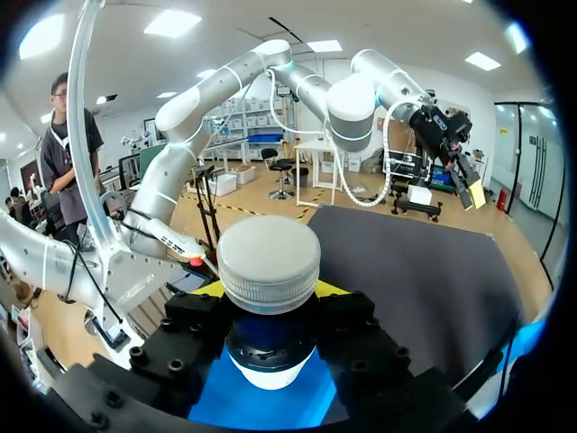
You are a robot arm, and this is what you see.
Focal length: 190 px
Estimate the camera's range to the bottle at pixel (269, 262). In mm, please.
71 mm.
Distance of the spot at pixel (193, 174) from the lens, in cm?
102.9 cm.
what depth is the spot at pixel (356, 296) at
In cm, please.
8.1 cm.
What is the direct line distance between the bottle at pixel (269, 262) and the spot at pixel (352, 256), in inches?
13.9 in.
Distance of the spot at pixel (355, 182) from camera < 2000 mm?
Nope.
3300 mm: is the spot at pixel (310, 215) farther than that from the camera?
Nope.
